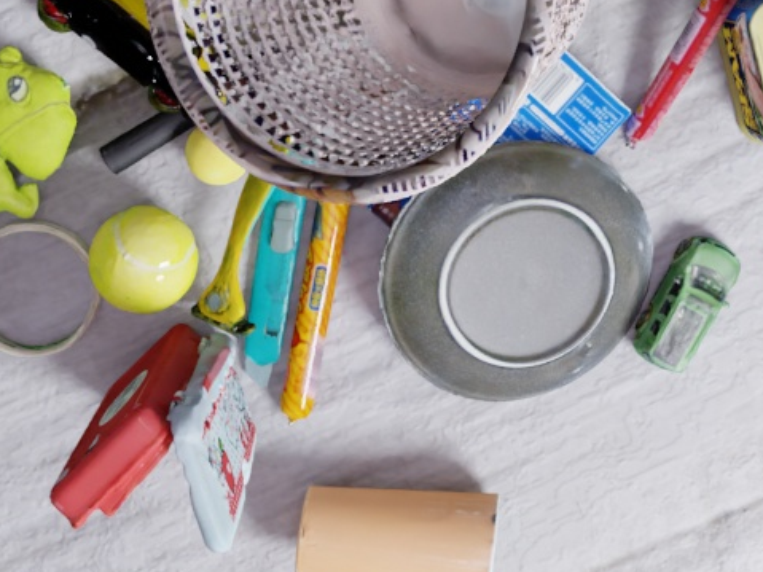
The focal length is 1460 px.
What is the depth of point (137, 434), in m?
0.79
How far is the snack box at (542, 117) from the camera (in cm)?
91.9
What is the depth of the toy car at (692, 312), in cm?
94.0
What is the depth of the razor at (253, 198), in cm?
90.6
